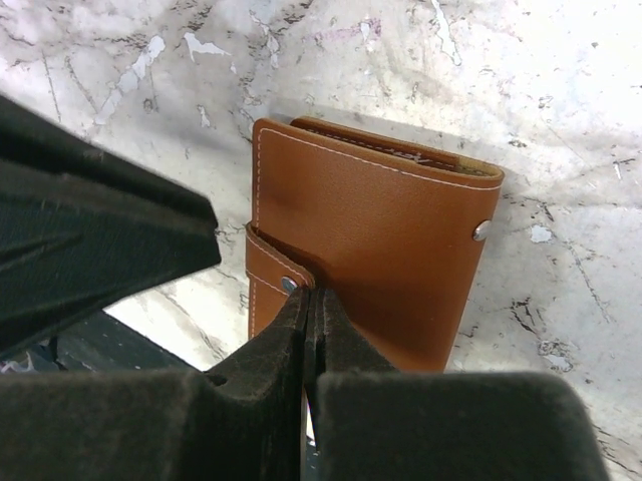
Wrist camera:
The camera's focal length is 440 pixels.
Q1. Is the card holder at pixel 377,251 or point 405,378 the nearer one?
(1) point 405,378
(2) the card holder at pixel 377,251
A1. (1)

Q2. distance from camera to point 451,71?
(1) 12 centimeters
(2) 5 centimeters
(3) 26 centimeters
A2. (1)

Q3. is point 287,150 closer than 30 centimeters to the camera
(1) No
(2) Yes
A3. (2)

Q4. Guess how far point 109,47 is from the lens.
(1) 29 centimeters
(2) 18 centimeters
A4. (2)

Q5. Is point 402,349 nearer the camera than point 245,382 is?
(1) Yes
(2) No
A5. (2)

